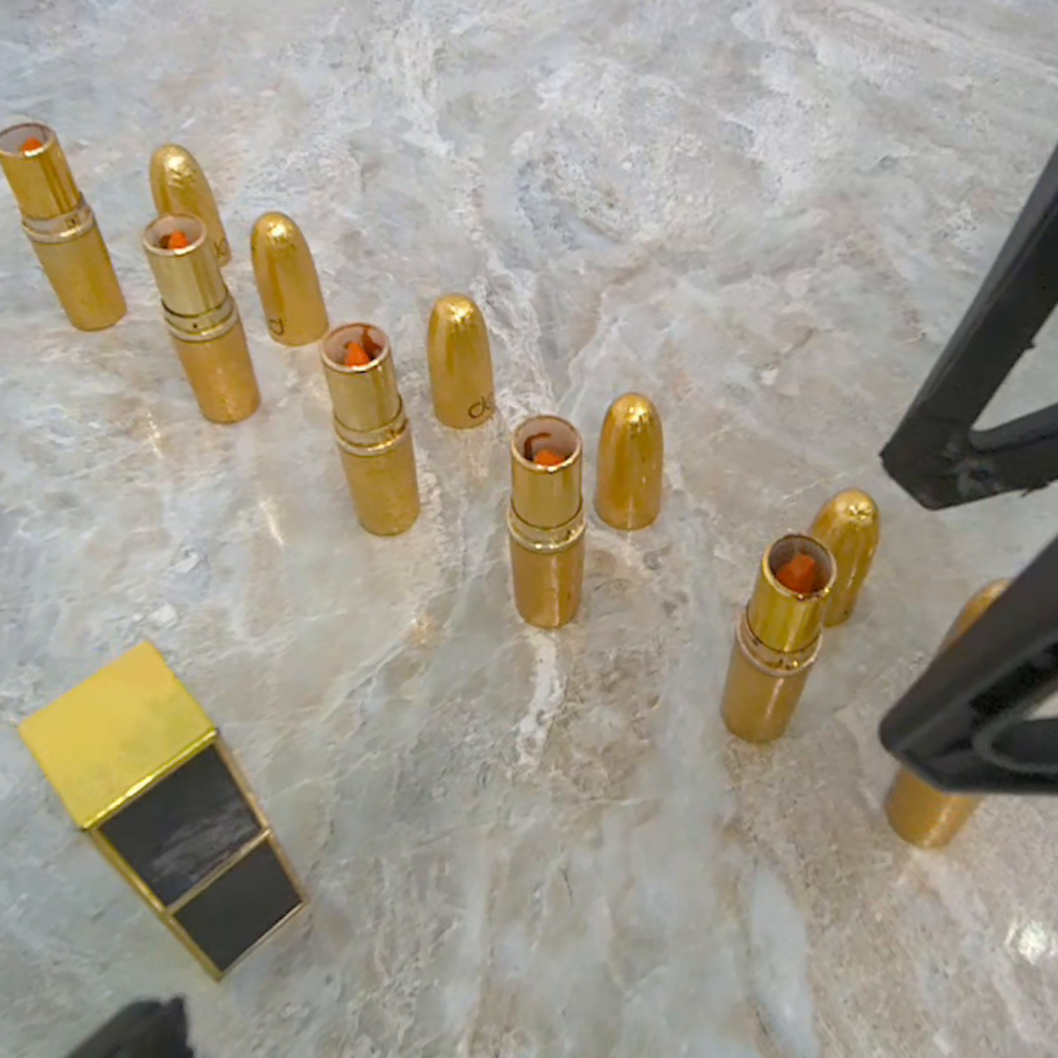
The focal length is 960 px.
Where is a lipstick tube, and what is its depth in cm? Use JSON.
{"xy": [357, 353], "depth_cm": 23.9}
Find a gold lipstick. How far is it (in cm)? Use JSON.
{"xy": [32, 156], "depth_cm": 27.7}
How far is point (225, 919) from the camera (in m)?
0.19
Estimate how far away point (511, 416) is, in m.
0.31
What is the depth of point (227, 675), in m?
0.24
